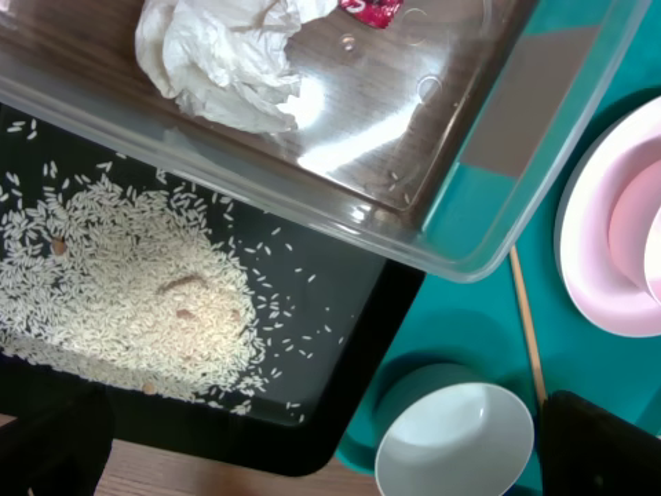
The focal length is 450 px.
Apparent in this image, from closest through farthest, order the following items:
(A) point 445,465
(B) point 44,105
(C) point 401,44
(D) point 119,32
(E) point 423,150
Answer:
(B) point 44,105, (D) point 119,32, (C) point 401,44, (E) point 423,150, (A) point 445,465

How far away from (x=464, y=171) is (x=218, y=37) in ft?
0.514

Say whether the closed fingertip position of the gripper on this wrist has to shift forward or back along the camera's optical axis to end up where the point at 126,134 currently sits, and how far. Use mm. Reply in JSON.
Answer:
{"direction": "forward", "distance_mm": 77}

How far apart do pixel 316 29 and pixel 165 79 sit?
98mm

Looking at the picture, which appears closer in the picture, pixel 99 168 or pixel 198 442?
pixel 99 168

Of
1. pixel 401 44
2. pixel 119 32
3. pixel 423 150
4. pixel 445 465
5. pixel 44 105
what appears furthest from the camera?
pixel 445 465

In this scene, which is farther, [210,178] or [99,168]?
[99,168]

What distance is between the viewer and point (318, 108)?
10.81 inches

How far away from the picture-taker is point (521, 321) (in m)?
0.349

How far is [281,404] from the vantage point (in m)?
0.334

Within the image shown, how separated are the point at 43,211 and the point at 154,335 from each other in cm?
10.1

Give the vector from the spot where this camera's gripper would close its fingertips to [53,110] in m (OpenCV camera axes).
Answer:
(-0.102, -0.085, 0.069)

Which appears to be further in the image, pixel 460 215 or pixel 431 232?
pixel 431 232

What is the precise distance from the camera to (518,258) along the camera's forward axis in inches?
13.01

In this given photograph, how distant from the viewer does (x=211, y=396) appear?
319mm

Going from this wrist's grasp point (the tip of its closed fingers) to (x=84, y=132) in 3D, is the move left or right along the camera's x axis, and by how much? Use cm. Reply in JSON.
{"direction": "left", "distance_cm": 9.1}

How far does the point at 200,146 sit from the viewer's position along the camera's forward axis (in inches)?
9.57

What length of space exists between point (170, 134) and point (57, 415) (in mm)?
182

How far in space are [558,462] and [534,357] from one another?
0.985 feet

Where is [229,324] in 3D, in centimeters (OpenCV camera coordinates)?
(-6.9, 5.2, 30.3)

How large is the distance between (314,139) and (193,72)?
90mm

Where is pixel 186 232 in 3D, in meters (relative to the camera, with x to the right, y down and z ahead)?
(-0.090, -0.010, 0.280)

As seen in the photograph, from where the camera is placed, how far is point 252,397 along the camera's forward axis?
0.326 metres

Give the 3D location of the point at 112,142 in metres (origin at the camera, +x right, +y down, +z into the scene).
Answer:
(-0.083, -0.040, 0.169)

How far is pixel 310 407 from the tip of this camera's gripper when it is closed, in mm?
258

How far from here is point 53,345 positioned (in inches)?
11.26

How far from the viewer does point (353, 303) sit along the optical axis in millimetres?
319
